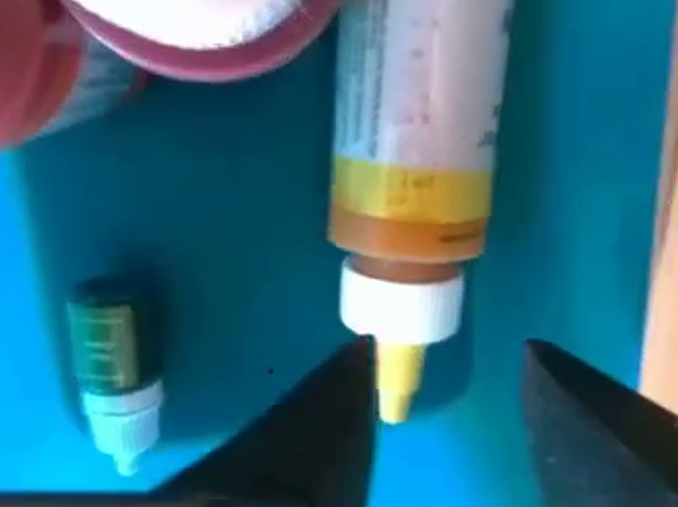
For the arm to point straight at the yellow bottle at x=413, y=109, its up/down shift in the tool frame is 4.2 centimeters up.
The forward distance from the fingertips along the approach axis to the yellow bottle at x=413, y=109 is 1.6 centimeters.
